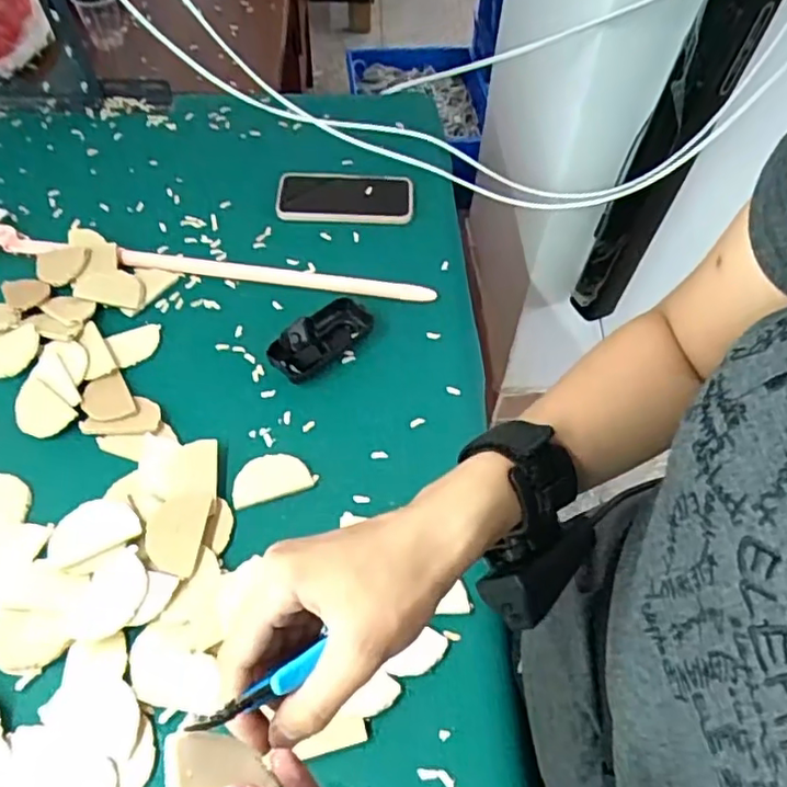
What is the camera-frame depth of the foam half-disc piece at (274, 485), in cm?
57.8
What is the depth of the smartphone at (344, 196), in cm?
79.8
